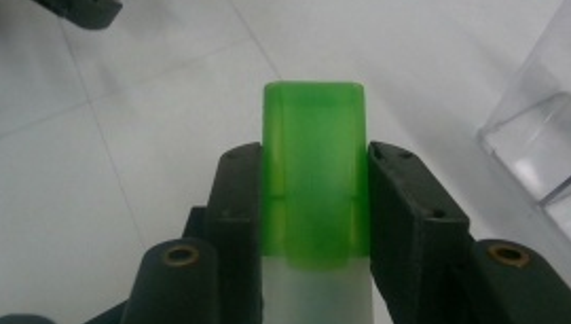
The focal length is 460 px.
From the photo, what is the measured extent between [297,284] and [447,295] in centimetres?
2.5

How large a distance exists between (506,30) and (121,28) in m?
0.213

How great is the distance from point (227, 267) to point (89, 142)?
16.9 cm

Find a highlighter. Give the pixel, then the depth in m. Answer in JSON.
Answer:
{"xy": [314, 221], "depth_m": 0.084}

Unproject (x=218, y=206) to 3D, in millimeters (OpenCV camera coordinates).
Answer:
(-11, 7, 75)

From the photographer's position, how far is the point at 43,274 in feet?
0.617

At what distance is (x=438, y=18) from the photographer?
0.844 ft

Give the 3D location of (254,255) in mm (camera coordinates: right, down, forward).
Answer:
(-5, 15, 74)

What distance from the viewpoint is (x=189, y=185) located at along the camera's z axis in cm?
20.8

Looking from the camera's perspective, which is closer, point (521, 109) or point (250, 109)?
point (521, 109)

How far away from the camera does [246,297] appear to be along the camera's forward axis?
75mm

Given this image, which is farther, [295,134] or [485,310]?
[295,134]

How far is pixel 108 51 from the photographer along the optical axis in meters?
0.246

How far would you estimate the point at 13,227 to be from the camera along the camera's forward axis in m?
0.198

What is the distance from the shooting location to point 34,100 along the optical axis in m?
0.230

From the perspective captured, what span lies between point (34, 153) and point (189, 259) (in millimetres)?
182

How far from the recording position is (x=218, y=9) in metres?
0.262

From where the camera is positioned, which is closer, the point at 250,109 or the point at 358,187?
the point at 358,187
